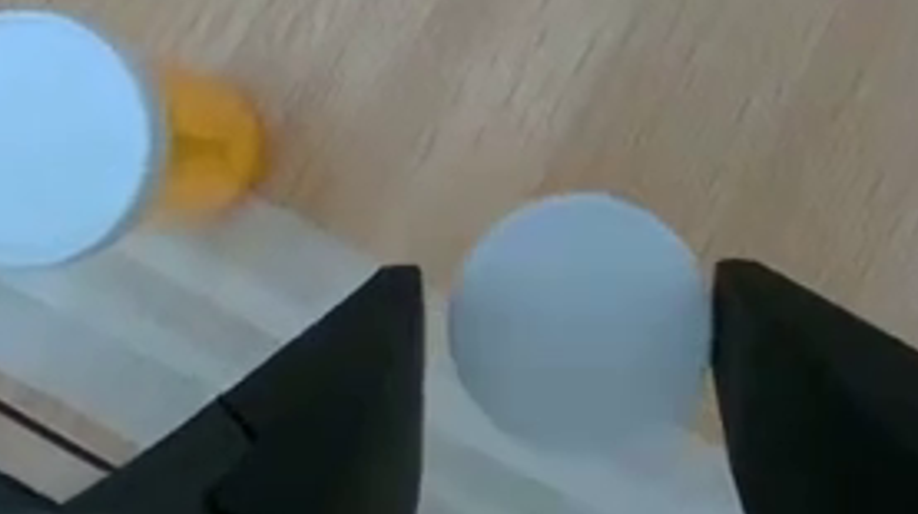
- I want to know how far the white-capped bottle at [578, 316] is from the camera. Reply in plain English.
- From where the picture was taken, the white-capped bottle at [578, 316] is about 10.1 cm away.
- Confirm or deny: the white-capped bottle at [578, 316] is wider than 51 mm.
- no
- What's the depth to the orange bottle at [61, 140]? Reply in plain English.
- The camera is separated from the orange bottle at [61, 140] by 10.6 cm.
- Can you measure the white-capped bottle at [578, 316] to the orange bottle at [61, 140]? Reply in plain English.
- As the crow flies, the white-capped bottle at [578, 316] to the orange bottle at [61, 140] is 5.3 cm.
